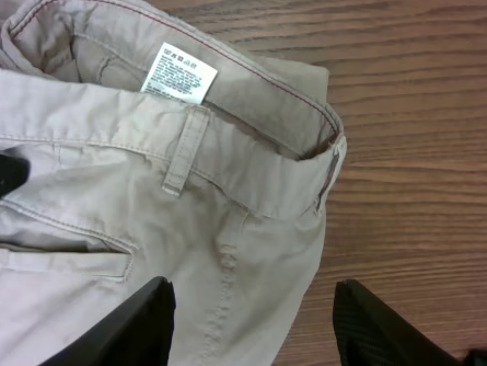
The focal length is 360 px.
[request] Check whether the width of the white label at (180, 76) is under 90 mm.
[reply] Yes
[request] Quick check: how far is the white label at (180, 76) from the wooden table at (431, 37)? Give it in millimeters.
[reply] 187 mm
[request] Compute the depth of the wooden table at (431, 37) in camera coordinates. Give it in millimeters.
[reply] 263 mm
[request] Next, the distance between the beige trousers at (125, 224) and the waistband at (233, 159). Give it in millimeters.
[reply] 79 mm
